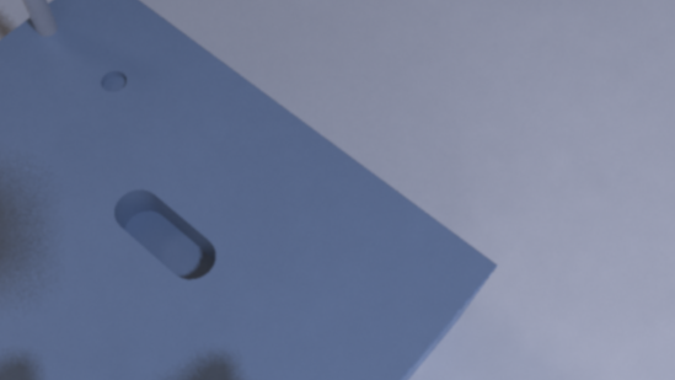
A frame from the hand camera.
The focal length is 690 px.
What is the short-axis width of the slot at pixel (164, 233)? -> 15 mm
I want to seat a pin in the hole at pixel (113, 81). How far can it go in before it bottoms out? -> 3 mm
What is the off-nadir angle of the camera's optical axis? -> 29 degrees
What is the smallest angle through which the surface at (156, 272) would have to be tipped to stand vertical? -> 90 degrees
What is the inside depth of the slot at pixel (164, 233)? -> 15 mm
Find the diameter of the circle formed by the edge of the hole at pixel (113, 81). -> 9 mm
